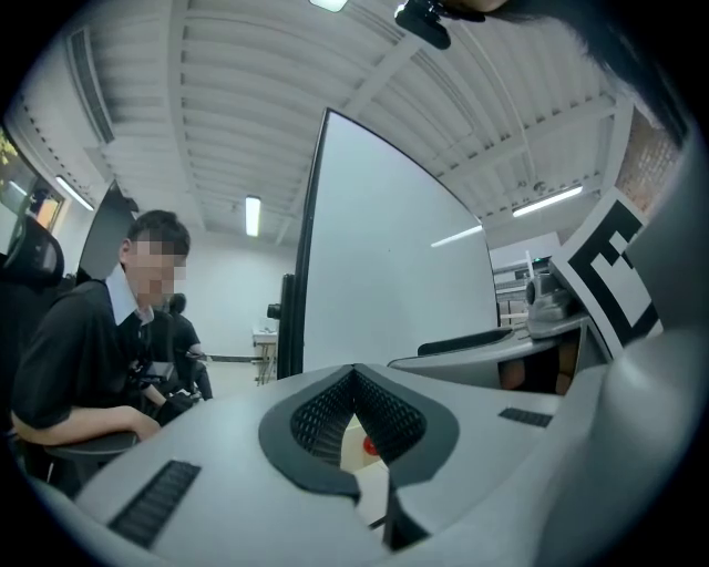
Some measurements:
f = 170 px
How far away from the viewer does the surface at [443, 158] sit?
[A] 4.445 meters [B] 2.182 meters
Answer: B
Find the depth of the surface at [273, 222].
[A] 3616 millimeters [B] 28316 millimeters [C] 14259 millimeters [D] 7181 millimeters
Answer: A
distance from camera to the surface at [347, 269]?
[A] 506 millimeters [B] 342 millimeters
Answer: B
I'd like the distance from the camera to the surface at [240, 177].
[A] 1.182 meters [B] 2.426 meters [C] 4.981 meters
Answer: B
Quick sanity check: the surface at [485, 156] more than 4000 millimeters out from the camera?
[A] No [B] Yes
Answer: A
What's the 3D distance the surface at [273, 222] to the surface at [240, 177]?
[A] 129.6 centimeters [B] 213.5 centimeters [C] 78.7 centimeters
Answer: A
